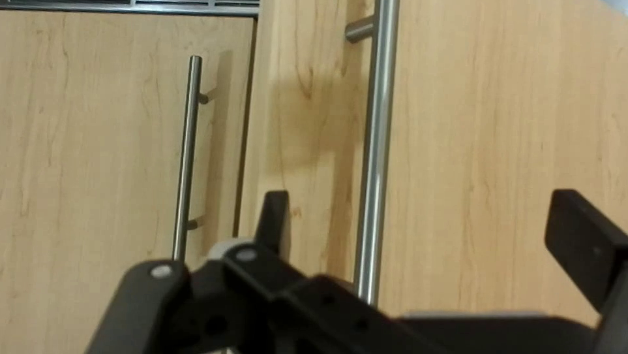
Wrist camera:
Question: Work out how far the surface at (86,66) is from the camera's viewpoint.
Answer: 52.1 cm.

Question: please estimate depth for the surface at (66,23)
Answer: 52.9 cm.

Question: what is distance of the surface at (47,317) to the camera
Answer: 51.0 cm.

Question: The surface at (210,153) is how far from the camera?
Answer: 49.3 cm.

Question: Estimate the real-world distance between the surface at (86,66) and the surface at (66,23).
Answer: 5.6 cm.

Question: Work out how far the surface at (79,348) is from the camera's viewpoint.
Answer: 50.3 cm.

